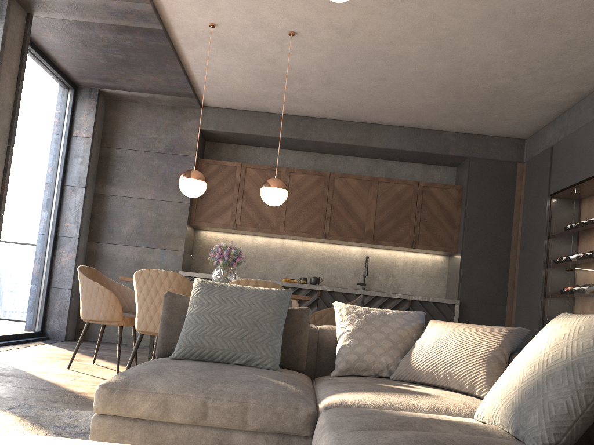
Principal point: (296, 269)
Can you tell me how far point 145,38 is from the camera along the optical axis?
4759 mm

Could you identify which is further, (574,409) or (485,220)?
(485,220)

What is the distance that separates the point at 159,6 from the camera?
4.28m

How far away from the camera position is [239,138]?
6.61 m

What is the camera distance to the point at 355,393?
6.74 ft

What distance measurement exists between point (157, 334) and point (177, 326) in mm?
962

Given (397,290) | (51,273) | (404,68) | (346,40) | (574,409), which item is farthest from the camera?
(397,290)

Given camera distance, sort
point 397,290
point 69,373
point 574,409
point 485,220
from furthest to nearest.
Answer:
point 397,290 → point 485,220 → point 69,373 → point 574,409

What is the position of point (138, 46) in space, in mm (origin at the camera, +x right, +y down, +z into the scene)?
(-1528, -2148, 4934)

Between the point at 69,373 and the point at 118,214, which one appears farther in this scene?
the point at 118,214

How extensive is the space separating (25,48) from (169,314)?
3.32 m

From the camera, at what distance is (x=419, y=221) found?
6.47 meters

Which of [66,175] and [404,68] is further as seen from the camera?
[66,175]

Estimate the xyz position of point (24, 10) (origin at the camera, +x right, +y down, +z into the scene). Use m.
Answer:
(-2.38, -2.26, 4.48)

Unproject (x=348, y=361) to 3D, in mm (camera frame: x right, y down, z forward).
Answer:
(251, 453, 2509)

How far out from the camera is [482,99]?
213 inches

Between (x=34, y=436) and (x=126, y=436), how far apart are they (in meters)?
0.73

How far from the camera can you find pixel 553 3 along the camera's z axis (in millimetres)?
3711

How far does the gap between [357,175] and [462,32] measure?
2.49 metres

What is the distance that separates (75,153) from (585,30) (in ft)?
17.4

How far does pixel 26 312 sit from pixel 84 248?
1045 mm

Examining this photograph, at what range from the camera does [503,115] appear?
5.77 m

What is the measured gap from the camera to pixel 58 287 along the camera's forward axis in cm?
593
